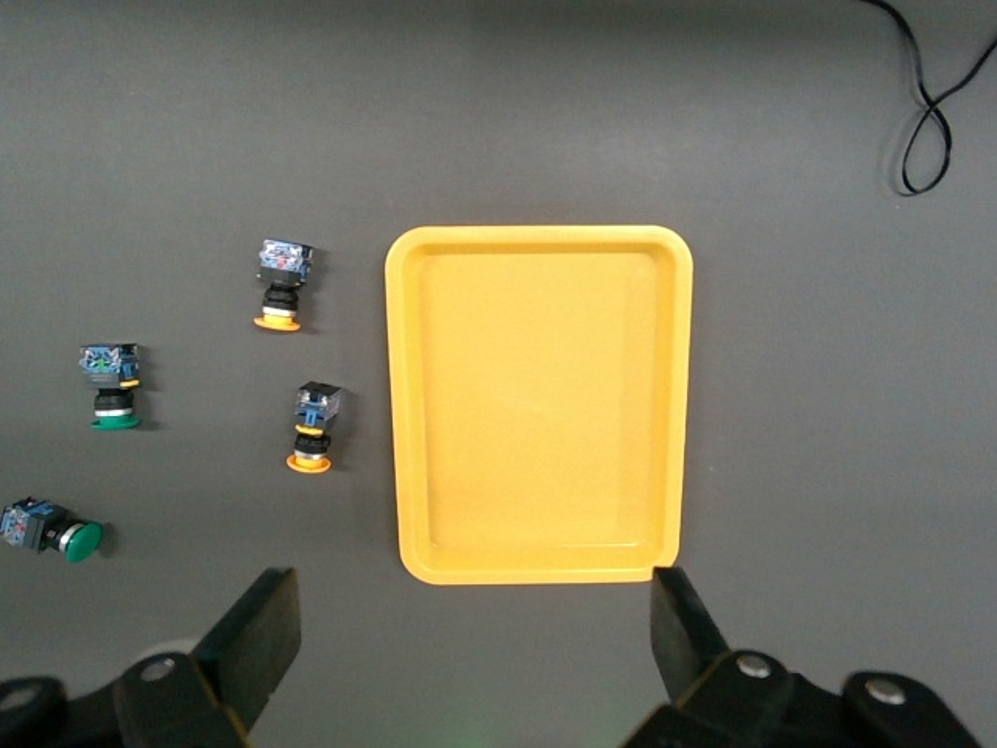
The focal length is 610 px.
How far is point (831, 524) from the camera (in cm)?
59.4
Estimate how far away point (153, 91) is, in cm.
51.8
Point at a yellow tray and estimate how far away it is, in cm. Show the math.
Location: (538, 407)
Opposite edges: (539, 226), (539, 583)
Size in pixels = 583 - 226 = 357 px
Actual size ≈ 33.5 cm
Depth = focal length · actual size / size in pixels = 610 · 33.5 / 357 = 57.2 cm
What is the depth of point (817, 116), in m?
0.52
